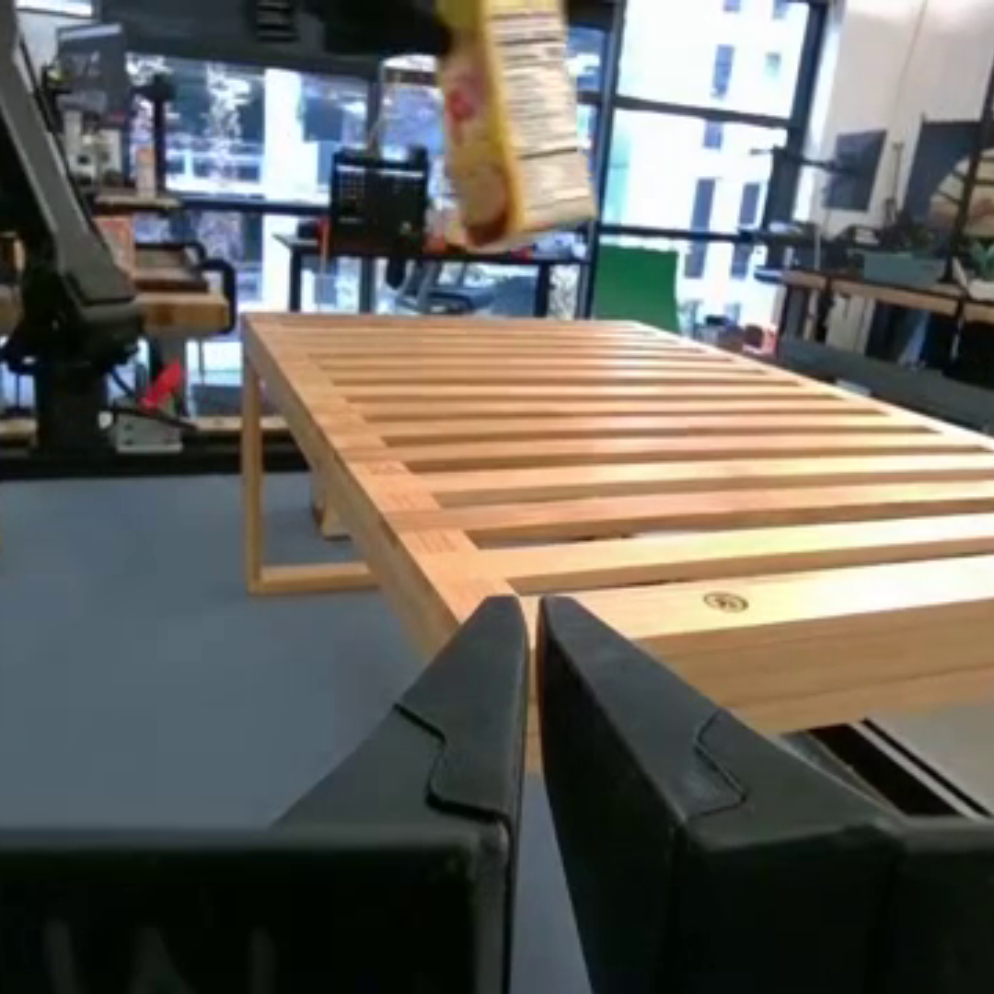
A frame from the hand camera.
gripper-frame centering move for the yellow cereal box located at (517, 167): Right: 1.3 centimetres; up: 5.0 centimetres.
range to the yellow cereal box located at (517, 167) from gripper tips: 33.2 centimetres.
